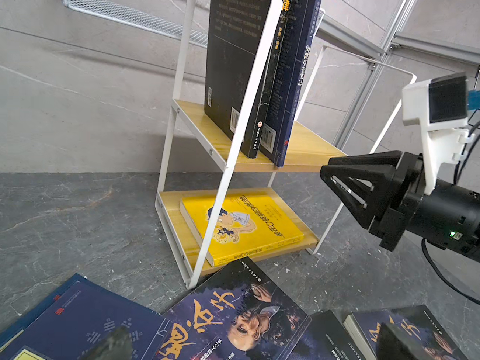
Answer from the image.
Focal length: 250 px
> If detections are sorted by top-left-origin y in ascending order, which comes first, the navy book located at [302, 15] or the yellow book located at [256, 228]?
the navy book
> If you push the navy book located at [302, 15] sideways from its left side, as seen from the camera, does it move away from the gripper or toward the gripper?
away from the gripper
